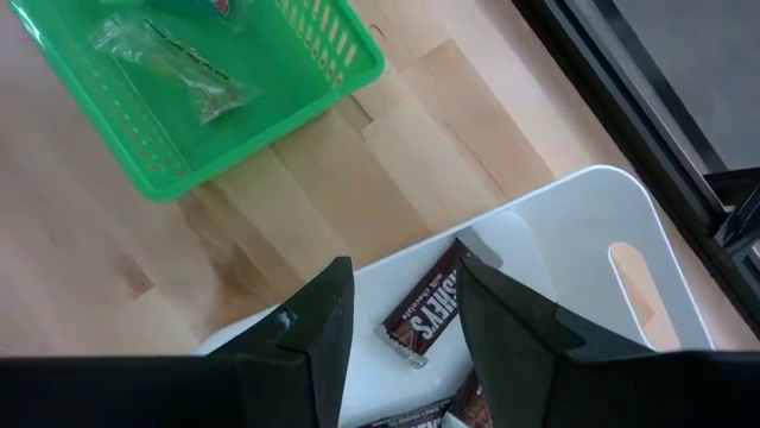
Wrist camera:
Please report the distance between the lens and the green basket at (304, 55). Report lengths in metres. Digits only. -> 0.213
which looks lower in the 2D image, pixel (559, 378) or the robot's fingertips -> pixel (559, 378)
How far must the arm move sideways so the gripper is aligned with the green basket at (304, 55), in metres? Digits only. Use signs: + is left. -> +0.052
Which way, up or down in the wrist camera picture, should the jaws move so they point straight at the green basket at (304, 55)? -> up
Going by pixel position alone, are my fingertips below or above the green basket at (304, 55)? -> below
